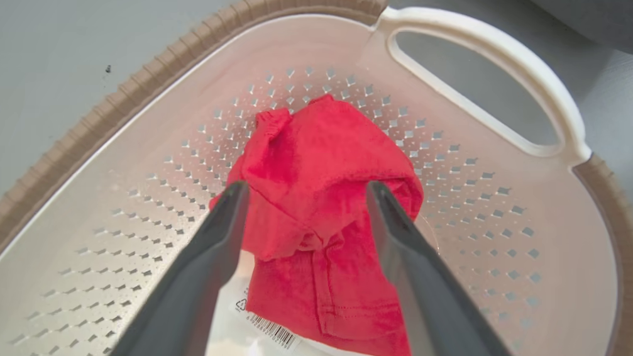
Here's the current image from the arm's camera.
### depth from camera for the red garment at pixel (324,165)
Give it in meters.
0.147 m.

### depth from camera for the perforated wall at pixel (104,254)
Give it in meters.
0.188 m.

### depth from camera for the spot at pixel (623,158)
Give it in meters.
0.317 m.

